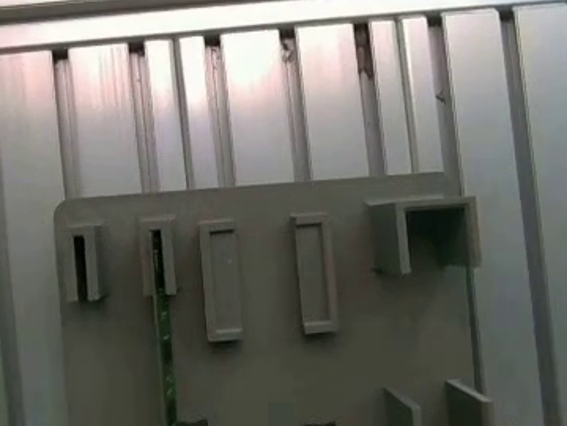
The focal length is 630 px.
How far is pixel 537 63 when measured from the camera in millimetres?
350

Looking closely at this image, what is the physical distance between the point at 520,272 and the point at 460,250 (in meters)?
0.059

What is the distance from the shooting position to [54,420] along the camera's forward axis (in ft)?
1.005

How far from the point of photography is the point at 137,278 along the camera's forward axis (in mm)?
308

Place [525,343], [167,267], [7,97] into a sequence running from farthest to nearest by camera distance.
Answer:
[525,343], [7,97], [167,267]

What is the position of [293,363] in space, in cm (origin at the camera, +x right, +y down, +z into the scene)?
(0.5, 7.6, 31.8)

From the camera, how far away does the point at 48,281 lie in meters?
0.308

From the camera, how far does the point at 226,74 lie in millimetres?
324

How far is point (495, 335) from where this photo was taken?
1.117ft

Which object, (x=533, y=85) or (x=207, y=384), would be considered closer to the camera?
(x=207, y=384)

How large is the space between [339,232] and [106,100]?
0.138 metres

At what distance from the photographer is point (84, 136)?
31.4 centimetres

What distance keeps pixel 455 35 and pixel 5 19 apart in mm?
239

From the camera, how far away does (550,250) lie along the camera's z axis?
0.347 meters

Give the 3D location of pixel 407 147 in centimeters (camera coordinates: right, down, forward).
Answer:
(6.4, -3.4, 33.7)

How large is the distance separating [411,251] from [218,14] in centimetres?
15.8

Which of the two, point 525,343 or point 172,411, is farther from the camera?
point 525,343

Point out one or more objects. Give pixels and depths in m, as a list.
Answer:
- grey holder tray [344,366]: 0.322 m
